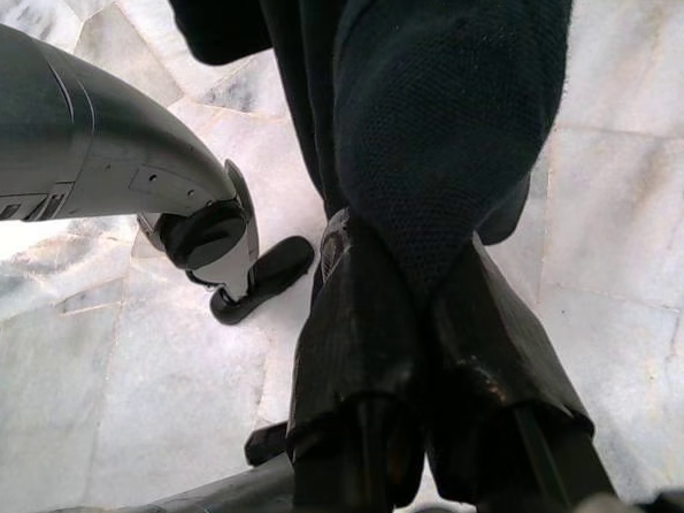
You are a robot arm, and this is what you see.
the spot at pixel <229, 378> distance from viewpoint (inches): 28.3
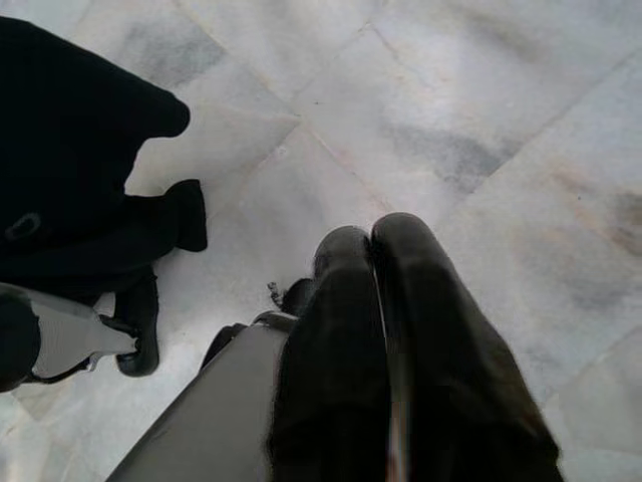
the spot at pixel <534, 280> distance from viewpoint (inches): 24.0
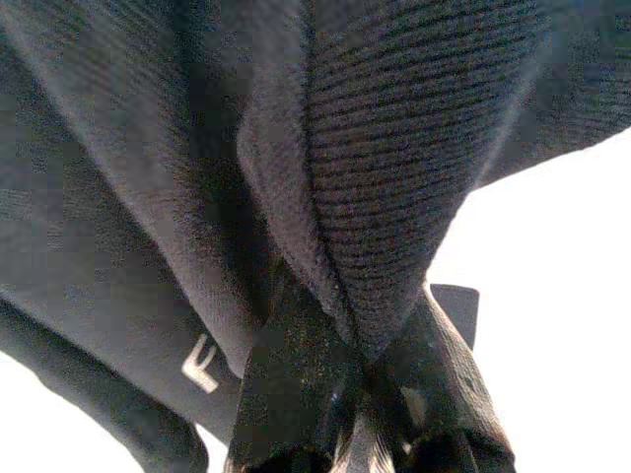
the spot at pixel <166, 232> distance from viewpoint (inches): 3.0
